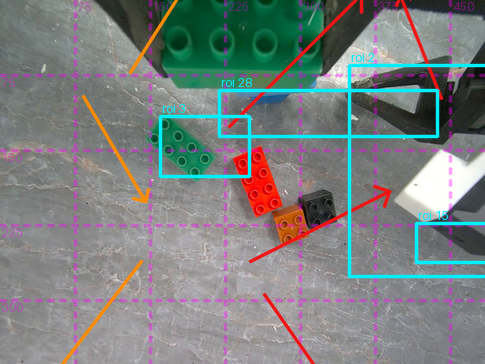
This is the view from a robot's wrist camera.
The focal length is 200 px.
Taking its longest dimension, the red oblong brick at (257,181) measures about 6.3cm.
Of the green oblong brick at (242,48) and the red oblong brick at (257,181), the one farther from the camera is the red oblong brick.
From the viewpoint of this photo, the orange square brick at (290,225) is 22.0cm away.
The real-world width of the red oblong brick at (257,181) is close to 3.2cm.
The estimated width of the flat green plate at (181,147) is 3.1cm.
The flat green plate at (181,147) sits 20.1cm from the camera.
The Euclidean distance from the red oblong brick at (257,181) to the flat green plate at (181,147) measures 8.3cm.
